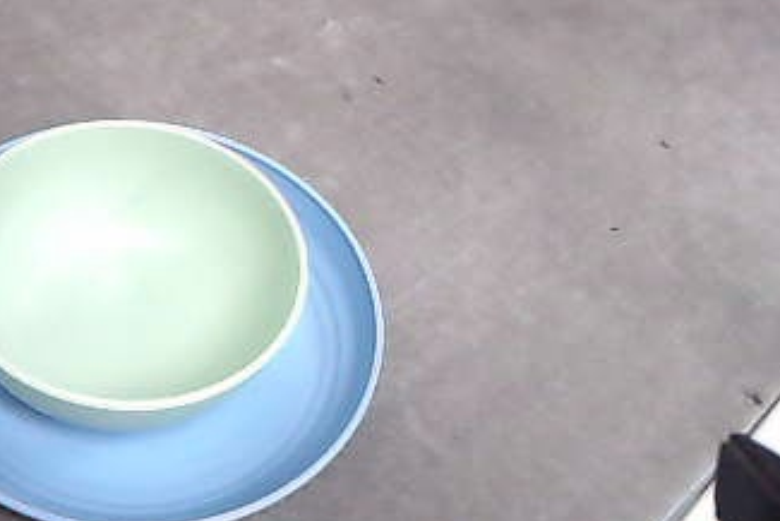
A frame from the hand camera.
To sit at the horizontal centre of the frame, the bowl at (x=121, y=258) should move right.
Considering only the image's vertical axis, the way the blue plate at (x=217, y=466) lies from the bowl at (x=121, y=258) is down.
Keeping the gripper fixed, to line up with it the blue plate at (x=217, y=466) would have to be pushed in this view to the right.
